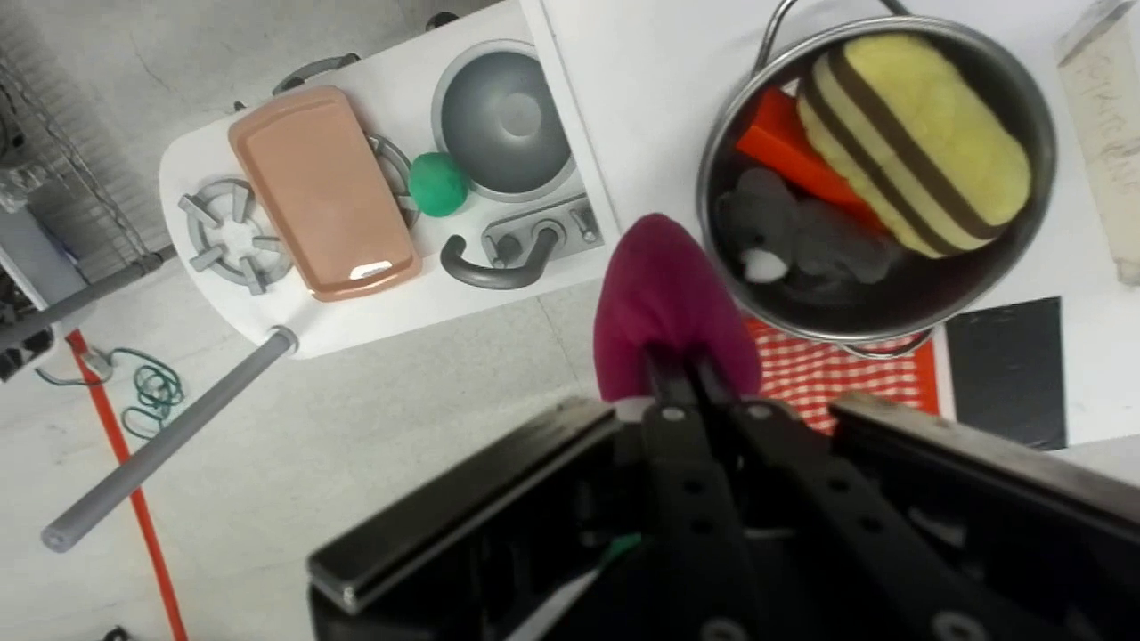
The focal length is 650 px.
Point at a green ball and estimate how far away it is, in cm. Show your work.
Position in the image: (437, 179)
Edges: (417, 157), (455, 210)
Size in pixels = sqrt((455 - 417)^2 + (210 - 157)^2) = 65 px
True size ≈ 6.6 cm
Depth = focal length * true size / size in pixels = 650 * 6.6 / 65 = 66.0 cm
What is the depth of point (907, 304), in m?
0.259
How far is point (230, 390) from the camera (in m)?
0.733
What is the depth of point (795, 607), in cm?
8.2
